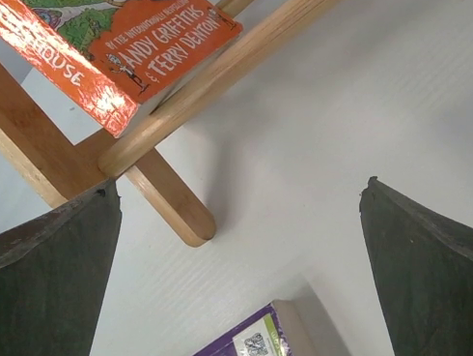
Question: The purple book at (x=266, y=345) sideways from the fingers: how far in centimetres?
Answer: right: 1.2 cm

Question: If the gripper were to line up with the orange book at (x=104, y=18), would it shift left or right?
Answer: left

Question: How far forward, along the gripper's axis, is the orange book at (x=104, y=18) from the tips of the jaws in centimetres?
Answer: approximately 9.0 cm

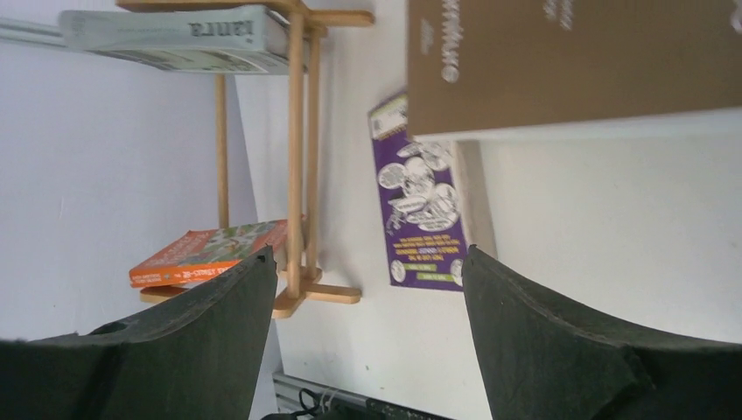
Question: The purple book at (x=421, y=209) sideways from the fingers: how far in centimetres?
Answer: right: 4.8 cm

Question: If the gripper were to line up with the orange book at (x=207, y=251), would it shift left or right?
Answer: left

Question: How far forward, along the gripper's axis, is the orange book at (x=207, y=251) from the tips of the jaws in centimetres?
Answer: approximately 18.6 cm

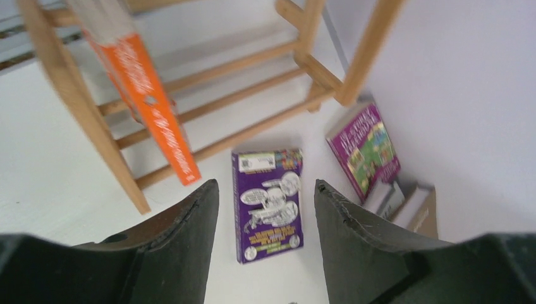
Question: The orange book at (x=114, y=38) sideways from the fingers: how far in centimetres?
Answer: left: 8.9 cm

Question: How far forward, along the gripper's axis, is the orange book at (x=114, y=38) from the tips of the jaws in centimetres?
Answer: approximately 7.1 cm

